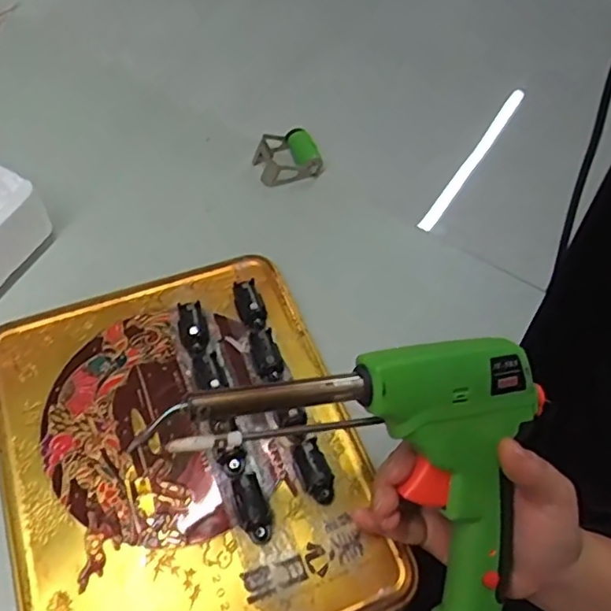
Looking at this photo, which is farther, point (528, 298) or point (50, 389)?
point (528, 298)

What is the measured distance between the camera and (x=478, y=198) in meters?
0.43

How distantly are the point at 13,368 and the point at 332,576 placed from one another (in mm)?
222

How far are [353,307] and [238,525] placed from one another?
11.63 inches

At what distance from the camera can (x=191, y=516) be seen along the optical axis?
1.085 feet

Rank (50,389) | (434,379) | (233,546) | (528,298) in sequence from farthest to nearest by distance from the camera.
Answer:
(528,298), (50,389), (233,546), (434,379)

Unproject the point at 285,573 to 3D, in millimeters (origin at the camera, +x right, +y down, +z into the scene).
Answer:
(-10, 138, 317)

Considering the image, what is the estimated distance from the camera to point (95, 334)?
39.1 centimetres

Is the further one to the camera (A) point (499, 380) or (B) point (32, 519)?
(B) point (32, 519)

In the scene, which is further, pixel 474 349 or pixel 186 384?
pixel 186 384

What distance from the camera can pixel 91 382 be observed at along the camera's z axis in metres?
0.37

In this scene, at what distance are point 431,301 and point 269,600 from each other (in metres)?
0.30

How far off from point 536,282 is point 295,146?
0.21 meters

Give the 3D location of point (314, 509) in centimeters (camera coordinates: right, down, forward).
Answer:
(0.5, 11.1, 33.5)

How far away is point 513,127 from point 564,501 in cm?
19.7

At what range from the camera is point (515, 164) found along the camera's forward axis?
1.225 feet

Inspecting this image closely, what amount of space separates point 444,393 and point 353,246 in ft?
0.85

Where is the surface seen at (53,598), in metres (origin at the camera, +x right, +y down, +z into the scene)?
(-0.125, 0.146, 0.306)

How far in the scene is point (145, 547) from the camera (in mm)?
321

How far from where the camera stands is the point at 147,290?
0.41m

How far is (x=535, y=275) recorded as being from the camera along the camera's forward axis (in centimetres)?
43.8

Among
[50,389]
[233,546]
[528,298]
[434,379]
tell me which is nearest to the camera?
[434,379]

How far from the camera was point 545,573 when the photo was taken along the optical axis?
0.32 meters
